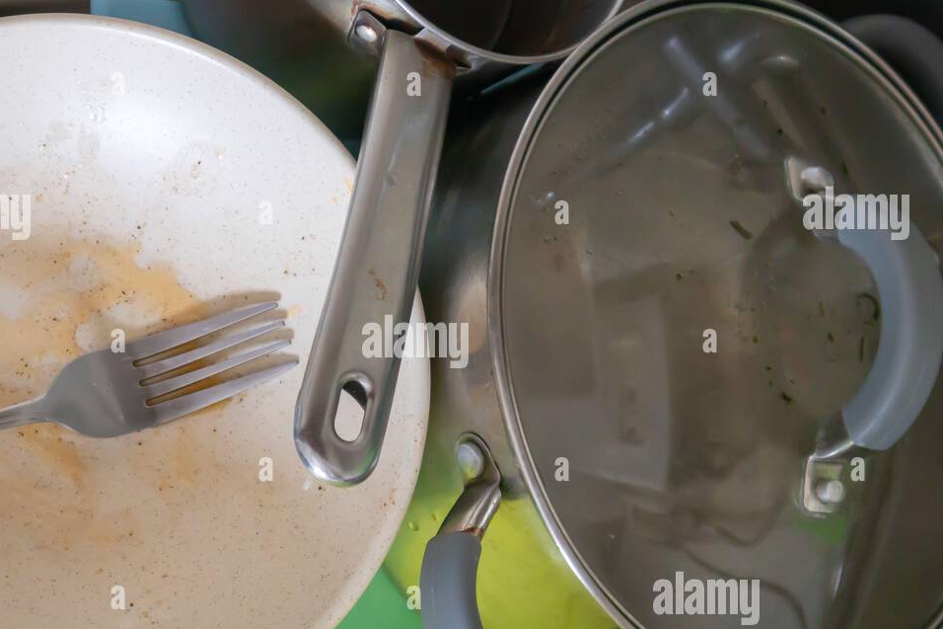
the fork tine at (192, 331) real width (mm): 5
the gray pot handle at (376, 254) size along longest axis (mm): 127
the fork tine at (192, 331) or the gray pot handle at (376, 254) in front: gray pot handle
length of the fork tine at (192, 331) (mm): 53
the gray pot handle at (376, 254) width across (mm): 22
